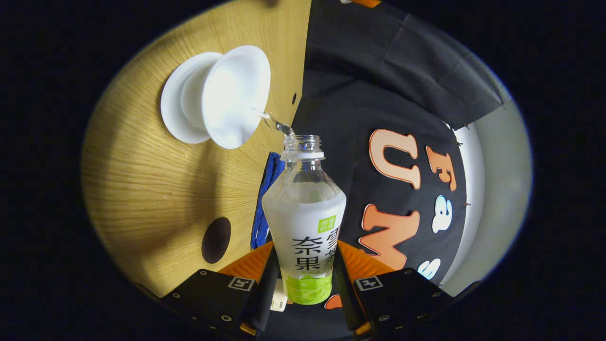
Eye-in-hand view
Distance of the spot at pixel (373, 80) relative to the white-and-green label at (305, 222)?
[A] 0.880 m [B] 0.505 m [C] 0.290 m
A

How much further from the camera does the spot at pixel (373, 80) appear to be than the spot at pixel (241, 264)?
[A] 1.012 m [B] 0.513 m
B

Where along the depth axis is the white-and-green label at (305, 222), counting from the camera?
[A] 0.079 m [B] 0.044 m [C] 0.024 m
A

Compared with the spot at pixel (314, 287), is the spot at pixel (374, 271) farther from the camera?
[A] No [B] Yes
A

